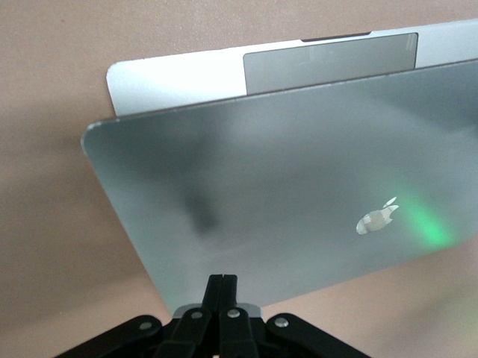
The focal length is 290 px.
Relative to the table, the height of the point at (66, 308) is 0.0 cm.
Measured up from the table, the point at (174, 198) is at 1.7 cm.
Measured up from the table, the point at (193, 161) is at 2.0 cm.
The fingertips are 7.1 cm off the table.
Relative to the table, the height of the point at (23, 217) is 0.0 cm.
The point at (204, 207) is 1.6 cm above the table.
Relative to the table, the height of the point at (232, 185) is 1.9 cm.
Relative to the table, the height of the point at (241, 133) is 2.2 cm.
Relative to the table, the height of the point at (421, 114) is 2.2 cm.
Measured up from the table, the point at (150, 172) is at 1.8 cm.
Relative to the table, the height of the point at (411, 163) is 1.7 cm.
